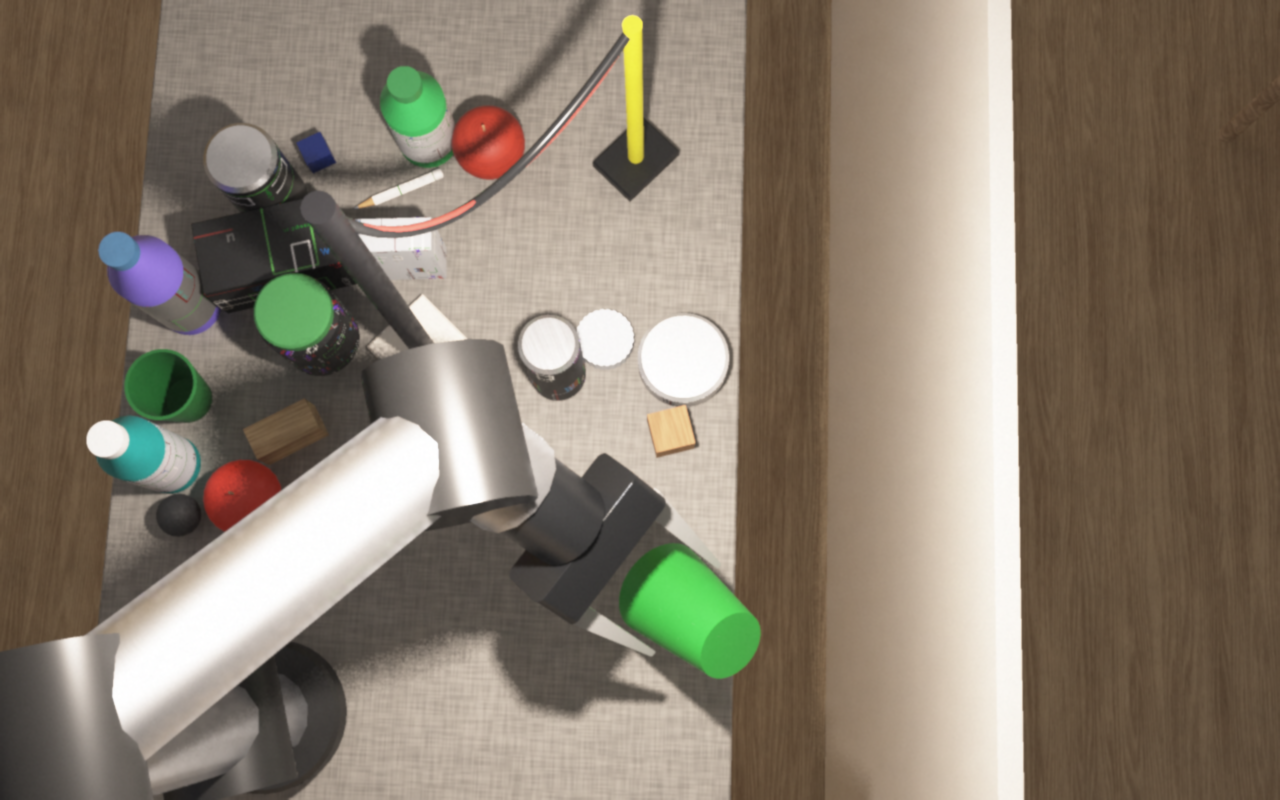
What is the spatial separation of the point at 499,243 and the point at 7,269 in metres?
1.321

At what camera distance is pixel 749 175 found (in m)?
2.301

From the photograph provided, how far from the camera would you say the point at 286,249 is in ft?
4.111

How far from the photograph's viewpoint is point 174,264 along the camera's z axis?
1192 millimetres

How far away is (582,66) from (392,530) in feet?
2.118

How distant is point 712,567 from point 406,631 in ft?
0.947

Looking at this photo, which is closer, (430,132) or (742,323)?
(430,132)

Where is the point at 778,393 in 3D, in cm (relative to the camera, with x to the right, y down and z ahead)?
(22.6, -1.1, 223.4)

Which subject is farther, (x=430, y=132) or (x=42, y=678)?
(x=430, y=132)

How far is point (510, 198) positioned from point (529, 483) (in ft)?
1.571

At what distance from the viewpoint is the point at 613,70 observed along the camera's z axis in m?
1.362

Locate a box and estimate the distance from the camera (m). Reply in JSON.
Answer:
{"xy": [260, 254], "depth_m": 1.252}

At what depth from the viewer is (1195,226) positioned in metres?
2.280

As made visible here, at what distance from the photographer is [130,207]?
2298mm

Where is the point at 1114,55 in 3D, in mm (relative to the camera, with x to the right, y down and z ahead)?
(808, -587, 2335)

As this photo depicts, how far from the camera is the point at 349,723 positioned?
4.102 feet

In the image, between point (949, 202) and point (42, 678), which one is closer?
point (42, 678)

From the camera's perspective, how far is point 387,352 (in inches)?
51.04
